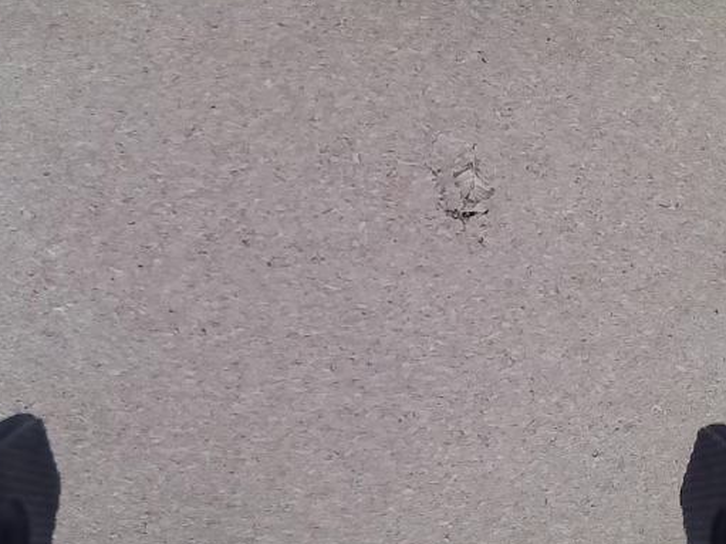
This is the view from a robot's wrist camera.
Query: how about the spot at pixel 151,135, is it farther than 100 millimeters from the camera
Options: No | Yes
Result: Yes
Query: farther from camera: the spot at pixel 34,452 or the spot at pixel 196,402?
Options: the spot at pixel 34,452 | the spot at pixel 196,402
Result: the spot at pixel 196,402
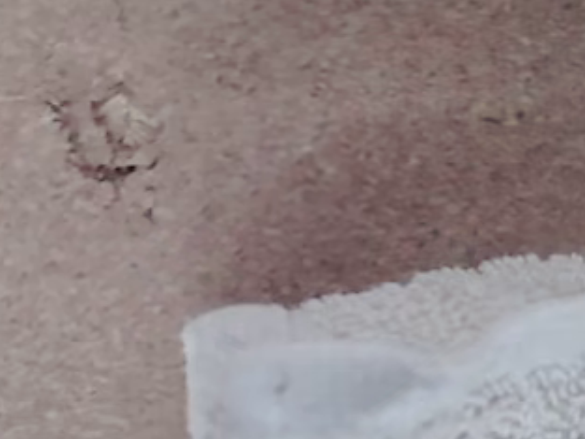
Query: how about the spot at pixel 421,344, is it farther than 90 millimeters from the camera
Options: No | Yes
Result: Yes
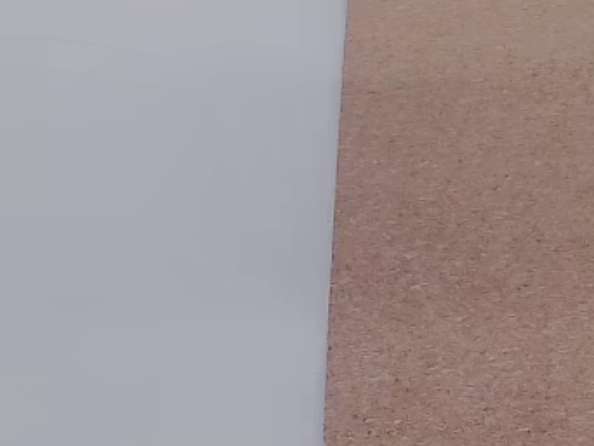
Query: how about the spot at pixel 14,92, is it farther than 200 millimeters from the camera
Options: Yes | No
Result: Yes
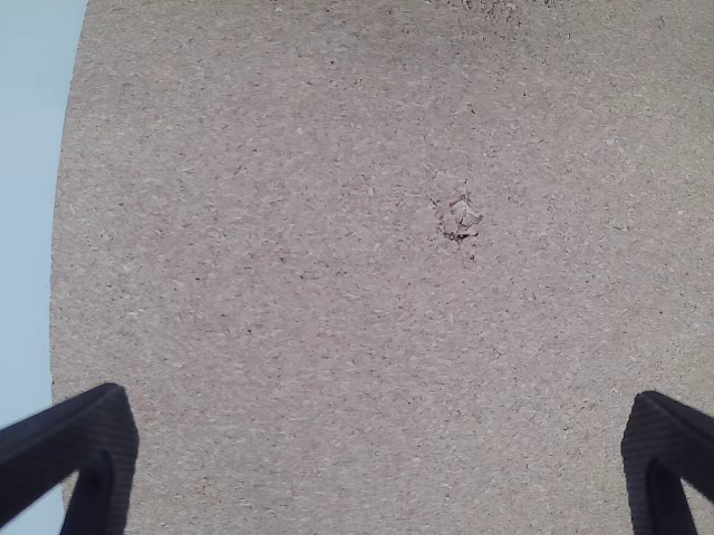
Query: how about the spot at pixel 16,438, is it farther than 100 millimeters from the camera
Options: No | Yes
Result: No
